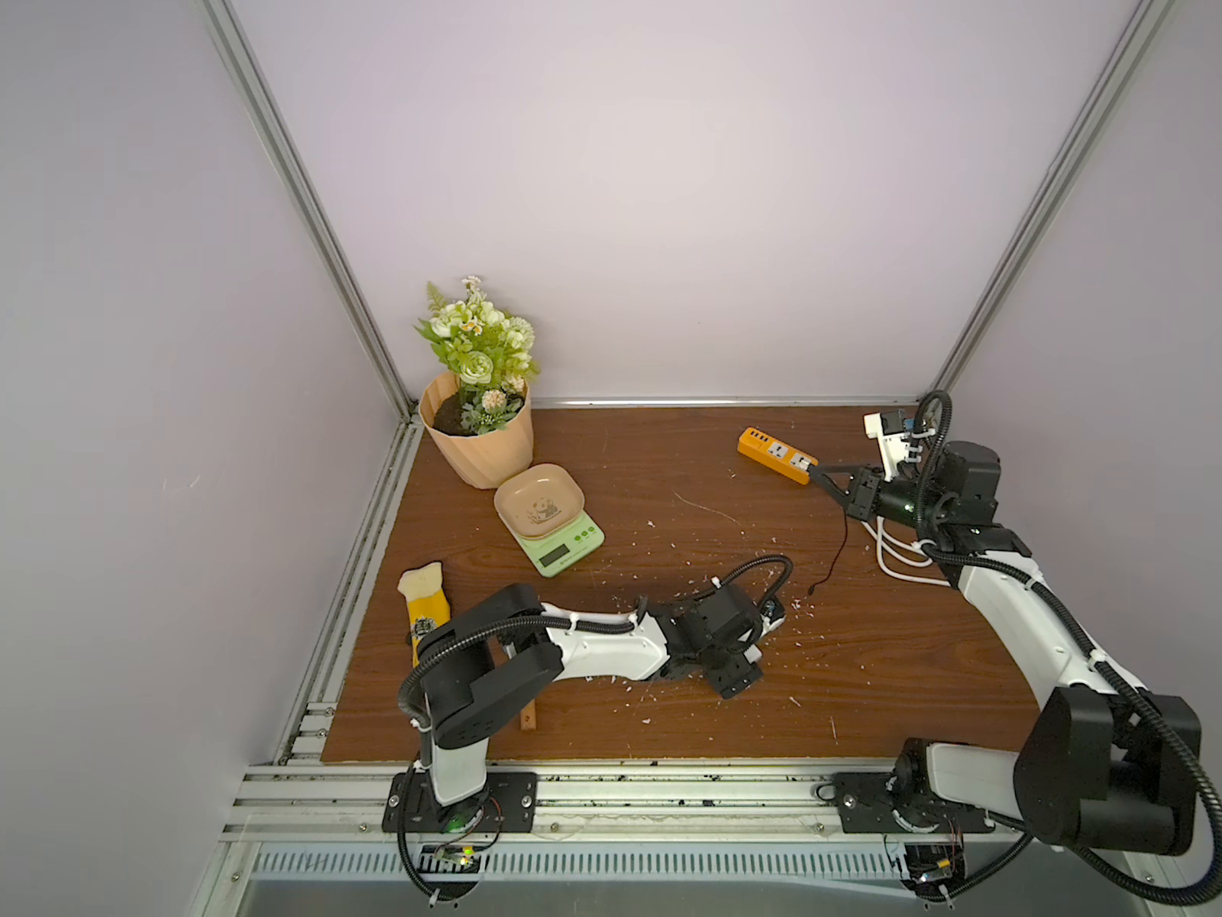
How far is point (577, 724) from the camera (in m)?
0.821
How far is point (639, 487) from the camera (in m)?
1.097
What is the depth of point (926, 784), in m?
0.647
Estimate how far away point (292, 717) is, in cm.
87.4
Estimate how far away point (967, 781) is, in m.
0.578
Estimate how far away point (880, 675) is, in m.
0.861
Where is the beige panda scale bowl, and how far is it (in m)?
(539, 499), 1.029 m
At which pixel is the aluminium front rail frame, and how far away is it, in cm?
(578, 801), 76.6 cm
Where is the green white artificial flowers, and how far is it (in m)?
(489, 352), 0.940 m
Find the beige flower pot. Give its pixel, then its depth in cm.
(504, 457), 99.2 cm
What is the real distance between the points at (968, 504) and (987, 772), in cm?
27.2
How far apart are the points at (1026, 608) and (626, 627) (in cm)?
37.8
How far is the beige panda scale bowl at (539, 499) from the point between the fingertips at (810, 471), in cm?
49.4
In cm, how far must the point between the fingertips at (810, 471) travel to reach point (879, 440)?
10.8
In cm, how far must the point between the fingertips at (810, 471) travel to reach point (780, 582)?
16.8
